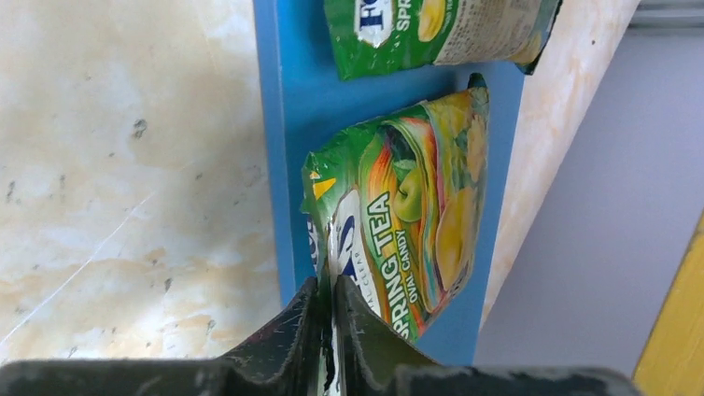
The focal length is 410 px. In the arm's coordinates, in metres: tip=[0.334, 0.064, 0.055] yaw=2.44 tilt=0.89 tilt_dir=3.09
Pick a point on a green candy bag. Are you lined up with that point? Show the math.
Green candy bag: pixel (393, 35)
Where the gripper would land if lowered vertically: (265, 249)
Error right in the picture ≈ 0.035 m
Error up in the picture ≈ 0.084 m
Picture right, in the arm's axes = (cos(yaw), sin(yaw)) = (cos(2.44), sin(2.44)) = (-0.764, 0.645)
Picture up, in the arm's axes = (-sin(yaw), cos(yaw)) = (-0.645, -0.764)
Move = error right × picture right + error up × picture up = 0.035 × (-0.764, 0.645) + 0.084 × (-0.645, -0.764) = (-0.081, -0.042) m
New position = tip + move = (0.334, 0.064) + (-0.081, -0.042) = (0.253, 0.022) m
Distance to move = √((-0.081)² + (-0.042)²) = 0.091 m
Lined up (within 0.02 m)? 0.091 ≥ 0.02, so no
